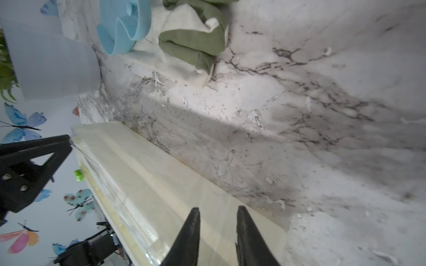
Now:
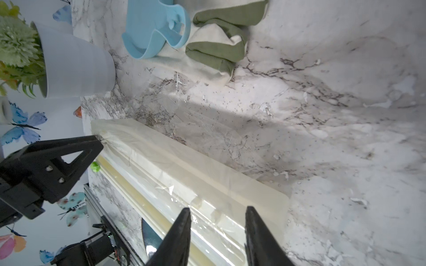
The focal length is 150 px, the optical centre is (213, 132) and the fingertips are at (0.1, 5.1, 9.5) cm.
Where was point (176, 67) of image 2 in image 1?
[149, 63]
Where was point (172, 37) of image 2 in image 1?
[133, 25]
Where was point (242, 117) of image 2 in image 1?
[227, 127]
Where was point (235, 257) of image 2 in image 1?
out of view
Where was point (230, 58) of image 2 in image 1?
[207, 50]
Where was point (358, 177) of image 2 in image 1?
[385, 224]
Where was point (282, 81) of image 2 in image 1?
[276, 80]
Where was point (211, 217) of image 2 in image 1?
out of view
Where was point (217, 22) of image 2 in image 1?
[189, 1]
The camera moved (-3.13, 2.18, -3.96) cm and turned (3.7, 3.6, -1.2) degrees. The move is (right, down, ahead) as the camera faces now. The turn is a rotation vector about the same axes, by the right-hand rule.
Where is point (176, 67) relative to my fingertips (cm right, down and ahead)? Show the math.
In image 1: (149, 63)
Lens distortion: small
Without the rotation = (149, 63) rotated by (-3.7, -3.6, 1.2) degrees = (141, 71)
Shift in x = 141 - 176 = -35 px
Pixels from centre = 141 - 213 = -72 px
Depth = (focal length * move right - pixels from centre * move ahead) / shift = (150 * (-3.13) - (-72) * (-3.96)) / (-35) = (-469.5 - 285.12) / (-35) = -754.62 / (-35) = 21.6 cm
Right of the camera ≈ -5.4 cm
Down from the camera ≈ -8.8 cm
From the fingertips = (right, down, depth) - fingertips = (-5.4, -8.8, 21.6) - (0.1, 5.1, 9.5) = (-5.5, -13.9, 12.1) cm
Is that point where the fingertips would close? no
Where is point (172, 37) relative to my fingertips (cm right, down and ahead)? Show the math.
In image 1: (133, 25)
Lens distortion: small
Without the rotation = (133, 25) rotated by (-3.7, -3.6, 1.2) degrees = (126, 34)
Shift in x = 126 - 172 = -46 px
Pixels from centre = 126 - 213 = -87 px
Depth = (focal length * move right - pixels from centre * move ahead) / shift = (150 * (-3.13) - (-87) * (-3.96)) / (-46) = (-469.5 - 344.52) / (-46) = -814.02 / (-46) = 17.7 cm
Right of the camera ≈ -4.9 cm
Down from the camera ≈ -10.5 cm
From the fingertips = (right, down, depth) - fingertips = (-4.9, -10.5, 17.7) - (0.1, 5.1, 9.5) = (-5.0, -15.6, 8.2) cm
Is that point where the fingertips would close? no
